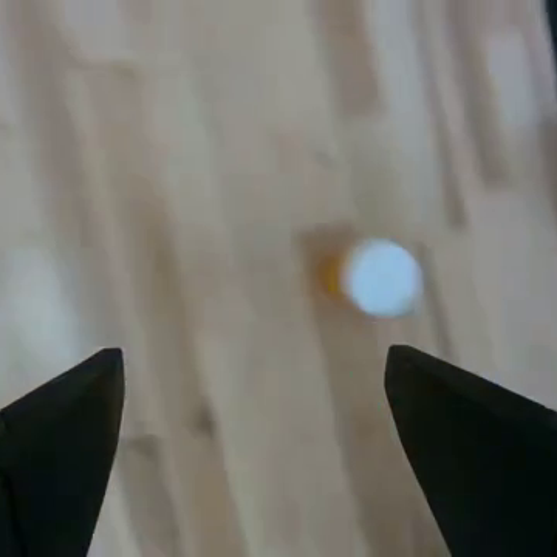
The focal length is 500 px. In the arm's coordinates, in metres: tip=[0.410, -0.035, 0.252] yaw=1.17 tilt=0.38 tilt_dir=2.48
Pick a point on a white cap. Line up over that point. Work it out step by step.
White cap: at (381, 273)
Where the gripper would land: (189, 318)
Offset right in the picture ≈ 0.116 m
Offset up in the picture ≈ 0.029 m
Picture right, in the arm's axes = (cos(yaw), sin(yaw)) = (cos(1.17), sin(1.17)) = (0.390, 0.921)
Picture up, in the arm's axes = (-sin(yaw), cos(yaw)) = (-0.921, 0.390)
Move = offset right × picture right + offset up × picture up = 0.116 × (0.390, 0.921) + 0.029 × (-0.921, 0.390) = (0.019, 0.118) m
Goal = tip + move = (0.410, -0.035) + (0.019, 0.118) = (0.429, 0.083) m
Distance to move = √(0.019² + 0.118²) = 0.120 m
Already lined up (within 0.02 m)? 0.120 ≥ 0.02, so no
